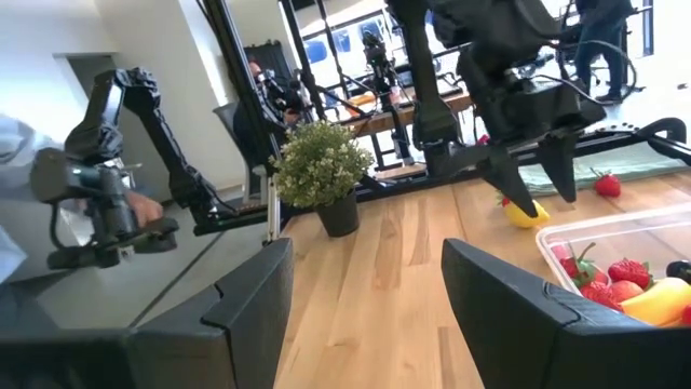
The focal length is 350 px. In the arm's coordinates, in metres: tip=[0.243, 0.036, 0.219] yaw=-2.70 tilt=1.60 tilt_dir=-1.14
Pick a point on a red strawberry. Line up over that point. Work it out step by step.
Red strawberry: pixel (627, 270)
Where the gripper would land: below the image
Gap right in the image: about 0.220 m
Gap up in the image: about 0.204 m
Image right, in the arm's axes = (cos(yaw), sin(yaw)) = (cos(-2.70), sin(-2.70)) = (-0.904, -0.427)
Image up, in the arm's axes = (-sin(yaw), cos(yaw)) = (0.427, -0.904)
Move = gap right * image right + gap up * image up = 0.220 * (-0.904, -0.427) + 0.204 * (0.427, -0.904) = (-0.112, -0.278) m
New position = tip + move = (0.243, 0.036) + (-0.112, -0.278) = (0.131, -0.242) m
Length of the move = sqrt((-0.112)^2 + (-0.278)^2) = 0.300 m
Lined up to begin with (within 0.02 m)? 0.300 >= 0.02, so no
